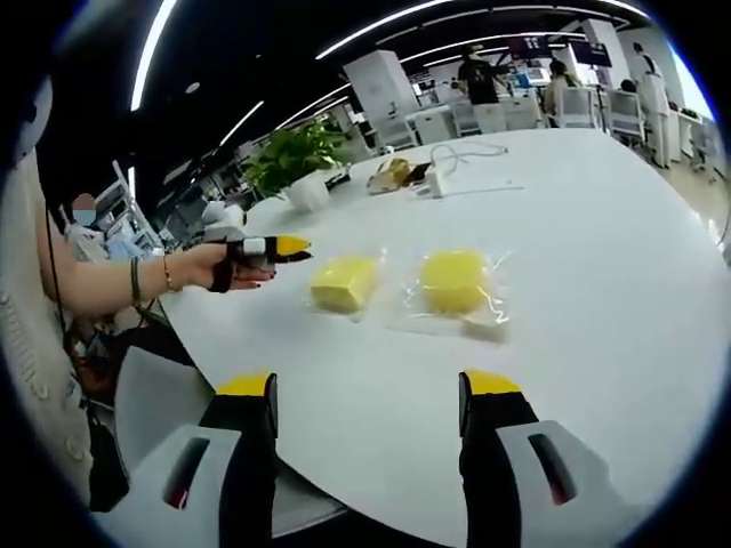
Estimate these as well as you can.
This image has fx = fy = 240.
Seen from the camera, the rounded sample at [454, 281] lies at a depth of 256 millimetres.
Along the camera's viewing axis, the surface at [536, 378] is 164 millimetres out.
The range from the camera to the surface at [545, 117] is 1753 millimetres.
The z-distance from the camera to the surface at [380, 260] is 417 millimetres.
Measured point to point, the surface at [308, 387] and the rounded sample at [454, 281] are 216 millimetres apart.
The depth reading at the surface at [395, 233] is 469 millimetres.
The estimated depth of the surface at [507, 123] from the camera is 2097 millimetres.
